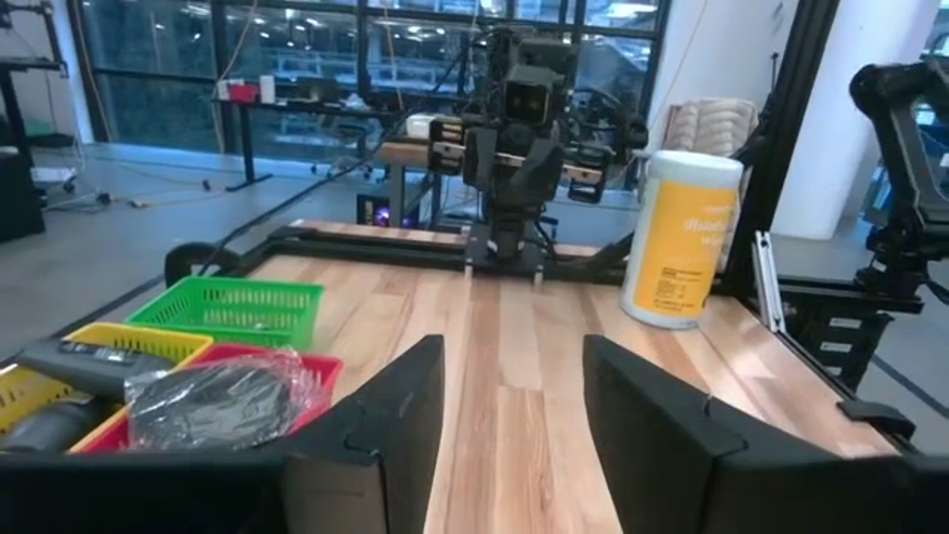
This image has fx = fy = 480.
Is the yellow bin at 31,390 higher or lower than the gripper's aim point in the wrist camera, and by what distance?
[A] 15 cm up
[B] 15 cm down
B
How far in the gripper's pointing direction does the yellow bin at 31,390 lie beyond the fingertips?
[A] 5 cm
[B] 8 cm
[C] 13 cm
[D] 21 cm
D
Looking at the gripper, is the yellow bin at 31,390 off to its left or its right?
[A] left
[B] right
A
